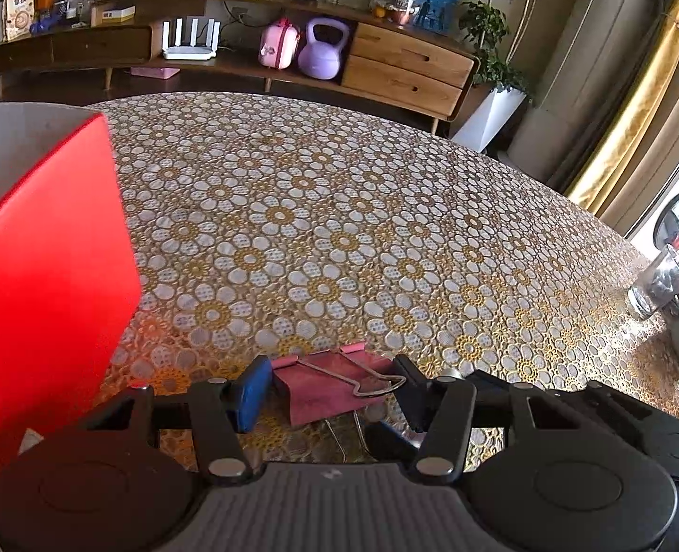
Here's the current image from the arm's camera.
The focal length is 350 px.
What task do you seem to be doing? Handling a pink binder clip with the gripper.
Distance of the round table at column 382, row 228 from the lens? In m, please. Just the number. 0.26
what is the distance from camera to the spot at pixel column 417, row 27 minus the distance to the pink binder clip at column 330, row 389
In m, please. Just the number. 1.11
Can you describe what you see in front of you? A black gripper with blue-tipped fingers is at a pink binder clip over a table with a flower-patterned covering. A red box stands on the left, and a clear glass item is at the right edge. In the background there is a wooden sideboard with a white router and a purple kettlebell, next to a plant in a white pot and a gold curtain.
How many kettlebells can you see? There is one kettlebell.
